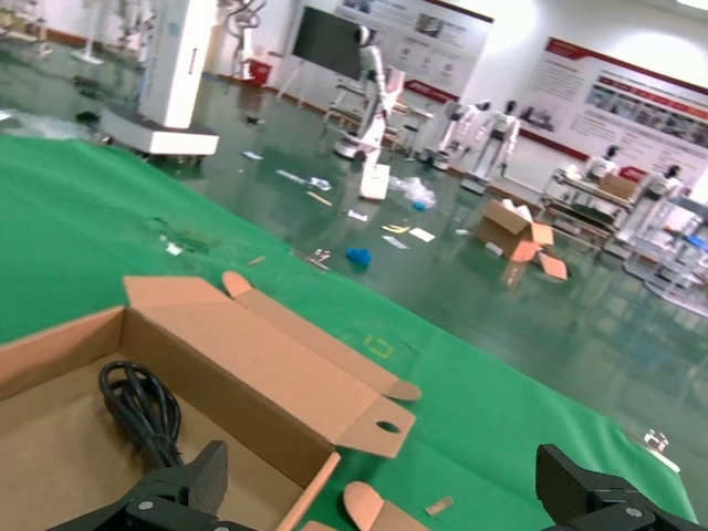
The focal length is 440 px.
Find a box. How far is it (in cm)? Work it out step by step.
Pixel: (502, 227)
Opposite edges: (483, 220), (538, 247)
Apparent span = √((538 − 483)² + (247 − 220)²) = 61 px
True span ≈ 57.7 cm
Distance = focal length × true span / apparent span = 440 × 57.7 / 61 = 416.2 cm
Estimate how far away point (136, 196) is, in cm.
72.7
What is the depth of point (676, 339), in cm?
389.4
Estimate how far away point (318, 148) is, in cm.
529.5
